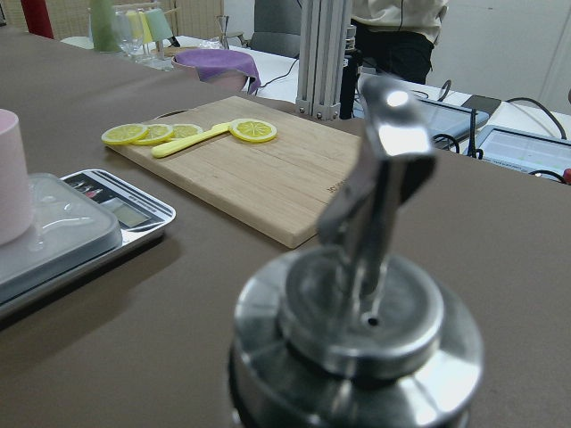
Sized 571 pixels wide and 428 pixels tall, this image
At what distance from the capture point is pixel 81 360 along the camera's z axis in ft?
0.872

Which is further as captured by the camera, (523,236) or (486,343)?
(523,236)

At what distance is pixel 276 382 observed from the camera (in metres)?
0.132

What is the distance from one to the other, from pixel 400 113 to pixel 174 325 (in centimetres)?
23.2

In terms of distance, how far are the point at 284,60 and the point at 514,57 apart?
1362 mm

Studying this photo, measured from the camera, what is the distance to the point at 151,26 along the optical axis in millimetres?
1245

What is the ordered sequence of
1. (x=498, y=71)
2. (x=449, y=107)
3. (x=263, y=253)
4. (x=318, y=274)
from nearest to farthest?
(x=318, y=274), (x=263, y=253), (x=449, y=107), (x=498, y=71)

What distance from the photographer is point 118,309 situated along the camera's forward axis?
304 millimetres

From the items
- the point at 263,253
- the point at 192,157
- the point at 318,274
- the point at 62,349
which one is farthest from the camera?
the point at 192,157

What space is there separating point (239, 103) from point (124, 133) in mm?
202

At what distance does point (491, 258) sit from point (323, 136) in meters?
0.268

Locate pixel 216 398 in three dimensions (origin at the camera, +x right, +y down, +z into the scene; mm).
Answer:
(-42, 111, 247)

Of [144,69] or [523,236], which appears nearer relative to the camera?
[523,236]

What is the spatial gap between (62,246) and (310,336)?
0.244m

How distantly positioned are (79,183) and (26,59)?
0.704m

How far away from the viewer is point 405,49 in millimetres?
1502

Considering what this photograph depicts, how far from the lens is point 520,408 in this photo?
0.247 metres

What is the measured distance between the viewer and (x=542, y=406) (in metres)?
0.249

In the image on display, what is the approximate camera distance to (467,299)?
0.325 meters

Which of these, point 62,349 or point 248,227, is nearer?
point 62,349

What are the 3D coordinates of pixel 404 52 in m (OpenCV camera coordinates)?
(0.429, -0.585, 1.500)

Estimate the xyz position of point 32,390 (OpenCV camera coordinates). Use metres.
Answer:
(-0.152, 0.107, 0.246)

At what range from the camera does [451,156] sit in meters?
0.551
